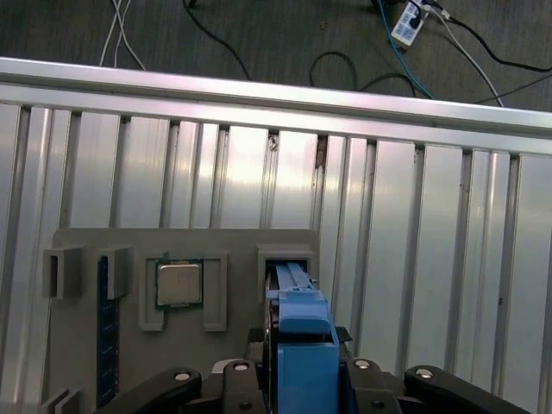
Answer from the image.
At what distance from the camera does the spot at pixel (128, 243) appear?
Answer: around 259 millimetres
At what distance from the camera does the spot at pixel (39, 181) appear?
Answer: around 272 millimetres
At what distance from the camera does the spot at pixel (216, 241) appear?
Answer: around 263 millimetres
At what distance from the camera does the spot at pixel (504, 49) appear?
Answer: around 1152 millimetres
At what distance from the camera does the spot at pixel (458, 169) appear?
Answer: around 280 millimetres
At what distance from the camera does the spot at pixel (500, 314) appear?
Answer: around 280 millimetres
